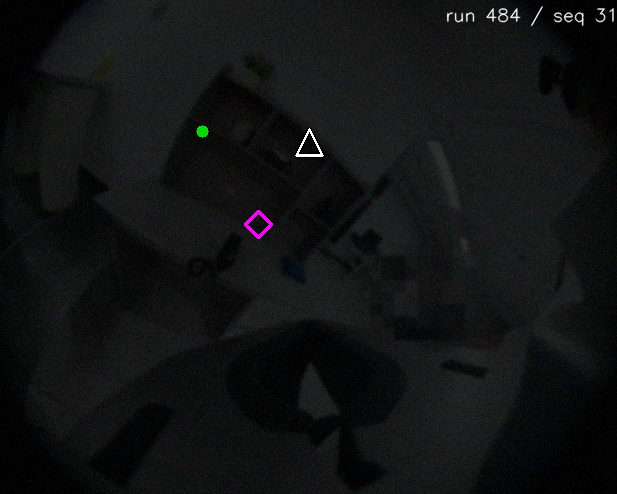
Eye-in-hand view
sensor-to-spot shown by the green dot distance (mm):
492
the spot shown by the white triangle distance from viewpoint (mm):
605
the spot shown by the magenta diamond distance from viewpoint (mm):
817
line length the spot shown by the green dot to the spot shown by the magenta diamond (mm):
572
